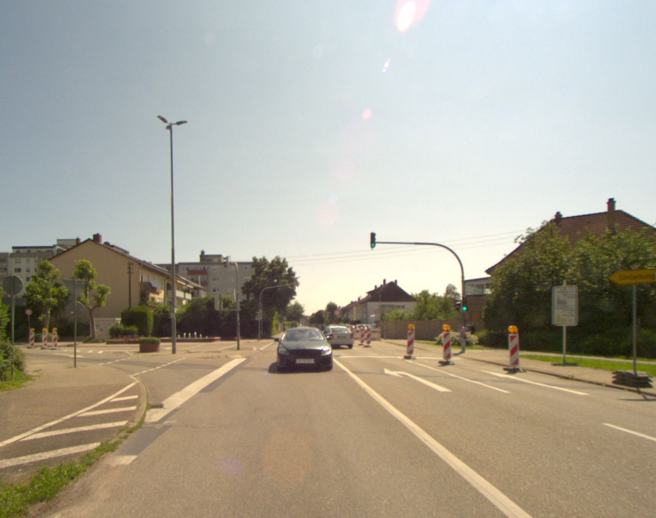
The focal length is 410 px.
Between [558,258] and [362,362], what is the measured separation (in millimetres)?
18409

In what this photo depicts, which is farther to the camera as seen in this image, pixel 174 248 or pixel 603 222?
pixel 603 222

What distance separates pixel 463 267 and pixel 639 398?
48.0 feet

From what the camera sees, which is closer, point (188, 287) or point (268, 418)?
point (268, 418)

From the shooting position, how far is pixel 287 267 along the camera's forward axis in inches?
2125

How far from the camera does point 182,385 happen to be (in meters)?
11.1

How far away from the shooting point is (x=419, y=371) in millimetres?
14644

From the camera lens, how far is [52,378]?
1194cm

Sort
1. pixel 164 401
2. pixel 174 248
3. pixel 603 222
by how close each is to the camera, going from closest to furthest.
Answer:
pixel 164 401 → pixel 174 248 → pixel 603 222

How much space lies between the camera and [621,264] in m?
27.6

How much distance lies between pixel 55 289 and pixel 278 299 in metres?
25.2

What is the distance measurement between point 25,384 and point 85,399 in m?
3.54

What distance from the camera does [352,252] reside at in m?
45.3

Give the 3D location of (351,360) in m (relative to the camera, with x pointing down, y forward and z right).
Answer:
(4.60, 18.41, 1.00)

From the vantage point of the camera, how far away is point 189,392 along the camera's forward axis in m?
9.94

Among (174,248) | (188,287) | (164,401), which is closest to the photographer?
(164,401)

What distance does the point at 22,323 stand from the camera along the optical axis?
1747 inches

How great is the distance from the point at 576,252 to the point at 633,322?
19.8ft

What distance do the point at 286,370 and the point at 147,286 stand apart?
137 ft

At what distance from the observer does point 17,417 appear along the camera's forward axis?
675 centimetres

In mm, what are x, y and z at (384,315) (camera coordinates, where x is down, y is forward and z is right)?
(7305, 53363, 6886)

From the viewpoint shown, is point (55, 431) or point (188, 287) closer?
point (55, 431)

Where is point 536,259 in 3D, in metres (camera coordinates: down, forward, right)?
(0.25, 29.34, 13.48)
